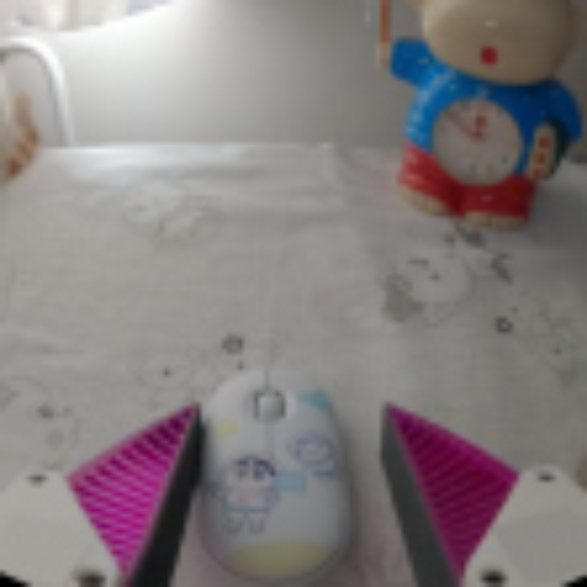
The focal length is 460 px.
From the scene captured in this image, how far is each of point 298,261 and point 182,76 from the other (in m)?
0.458

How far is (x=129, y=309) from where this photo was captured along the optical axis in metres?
0.265

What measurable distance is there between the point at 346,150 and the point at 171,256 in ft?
0.650

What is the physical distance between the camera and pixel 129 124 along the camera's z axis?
664mm

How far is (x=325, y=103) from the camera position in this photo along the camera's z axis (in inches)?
24.52

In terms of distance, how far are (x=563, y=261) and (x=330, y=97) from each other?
435 mm

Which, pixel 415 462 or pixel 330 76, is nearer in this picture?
pixel 415 462

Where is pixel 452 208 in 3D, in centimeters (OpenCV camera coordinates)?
(12.1, -6.2, 33.5)

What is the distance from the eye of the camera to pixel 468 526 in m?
0.089

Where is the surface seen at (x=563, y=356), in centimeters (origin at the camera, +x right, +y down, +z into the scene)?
(15.7, 4.2, 23.7)

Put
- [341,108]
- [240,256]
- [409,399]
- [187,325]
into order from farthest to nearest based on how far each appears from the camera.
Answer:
[341,108] → [240,256] → [187,325] → [409,399]

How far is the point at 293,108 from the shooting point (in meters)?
0.632

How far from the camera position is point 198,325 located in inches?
10.15

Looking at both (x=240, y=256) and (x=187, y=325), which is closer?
(x=187, y=325)

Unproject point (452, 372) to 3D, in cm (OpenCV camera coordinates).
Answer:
(8.3, 4.4, 23.3)

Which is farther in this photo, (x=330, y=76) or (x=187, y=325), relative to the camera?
(x=330, y=76)

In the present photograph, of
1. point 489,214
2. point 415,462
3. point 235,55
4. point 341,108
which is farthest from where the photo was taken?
point 341,108

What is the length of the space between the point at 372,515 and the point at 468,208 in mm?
238

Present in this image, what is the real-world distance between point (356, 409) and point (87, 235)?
9.01 inches

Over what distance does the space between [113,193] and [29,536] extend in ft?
1.077

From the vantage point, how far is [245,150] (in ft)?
1.330

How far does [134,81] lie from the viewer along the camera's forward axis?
61.7 centimetres

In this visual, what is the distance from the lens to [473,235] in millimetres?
318
